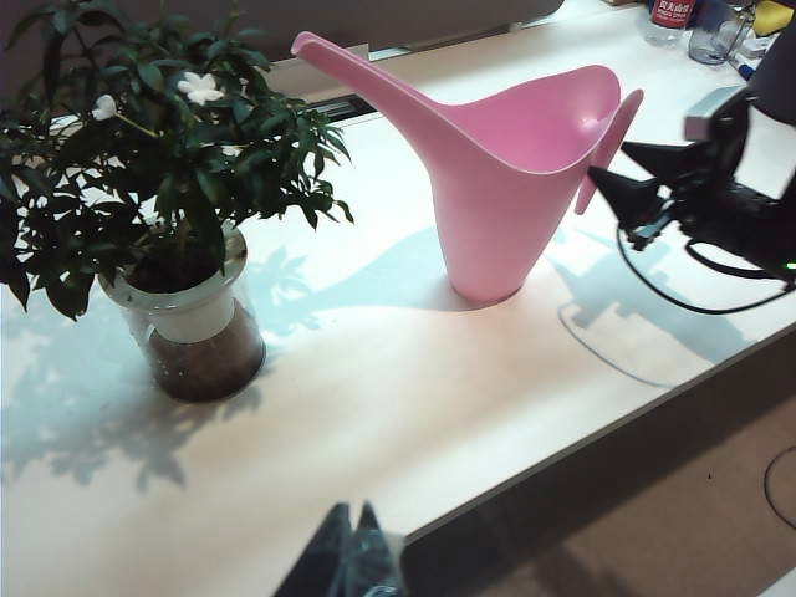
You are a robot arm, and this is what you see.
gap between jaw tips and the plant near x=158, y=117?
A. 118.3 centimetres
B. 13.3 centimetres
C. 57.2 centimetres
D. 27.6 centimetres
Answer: D
